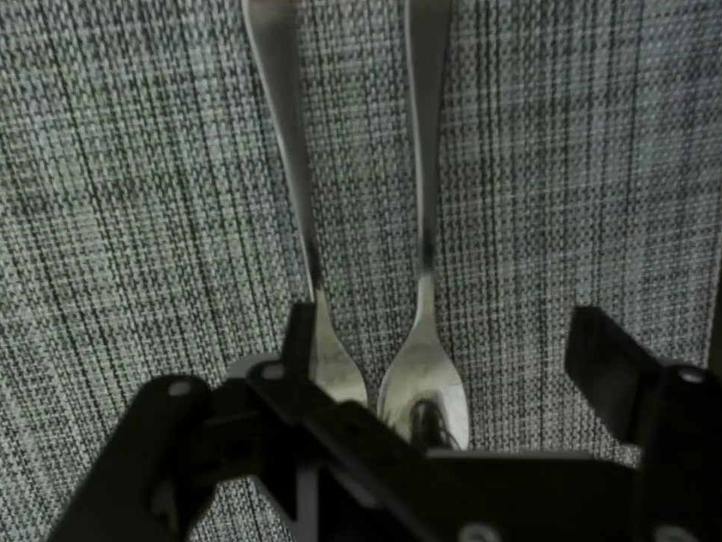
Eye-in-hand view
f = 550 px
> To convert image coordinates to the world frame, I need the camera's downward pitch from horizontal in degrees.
68°
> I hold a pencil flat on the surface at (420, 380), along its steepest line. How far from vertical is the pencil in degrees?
84°
